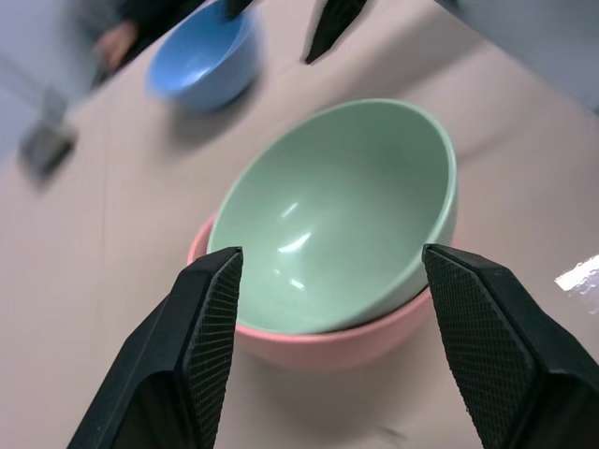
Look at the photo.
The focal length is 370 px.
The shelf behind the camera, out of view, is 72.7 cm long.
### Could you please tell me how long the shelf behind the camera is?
72.7 cm

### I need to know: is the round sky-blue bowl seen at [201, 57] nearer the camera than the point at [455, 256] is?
no

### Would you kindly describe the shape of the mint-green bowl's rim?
The rim is round, looking oval because of the tilt.

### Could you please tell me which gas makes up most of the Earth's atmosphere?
Nitrogen

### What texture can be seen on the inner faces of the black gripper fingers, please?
A fine, grid-like texture

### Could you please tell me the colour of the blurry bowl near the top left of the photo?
That bowl is blue.

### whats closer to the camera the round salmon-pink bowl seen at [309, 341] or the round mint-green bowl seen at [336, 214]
The round salmon-pink bowl sits closer.

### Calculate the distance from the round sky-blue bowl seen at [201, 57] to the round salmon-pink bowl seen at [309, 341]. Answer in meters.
That's roughly 0.405 m.

